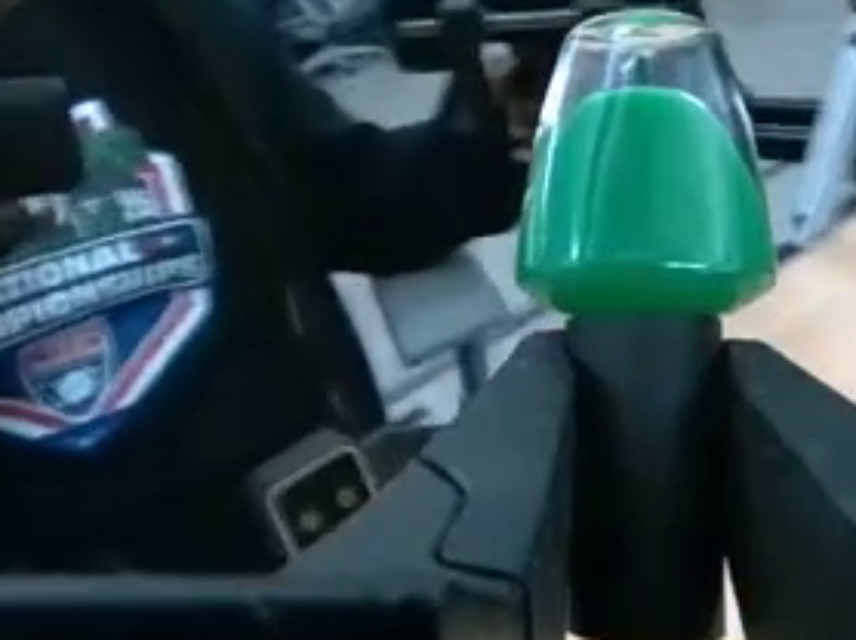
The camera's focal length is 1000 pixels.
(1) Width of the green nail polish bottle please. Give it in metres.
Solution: 0.023 m.
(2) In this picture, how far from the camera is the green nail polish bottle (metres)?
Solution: 0.095 m.
